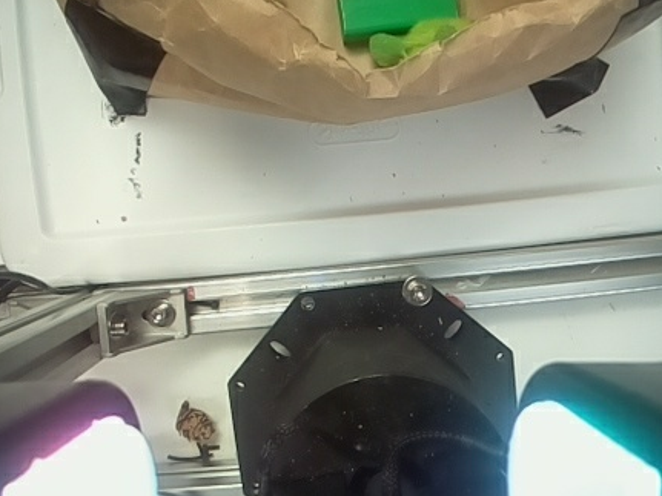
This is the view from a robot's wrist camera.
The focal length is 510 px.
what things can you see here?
there's a brown paper bag or wrapping with green items in it, black tape, a white surface, metal rails with a bracket and screws, a black mounting plate, and two glowing gripper fingers.
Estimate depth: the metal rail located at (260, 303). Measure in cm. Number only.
30
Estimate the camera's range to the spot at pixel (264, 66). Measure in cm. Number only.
16
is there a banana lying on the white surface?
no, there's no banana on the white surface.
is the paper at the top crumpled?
yes, it's wrinkled
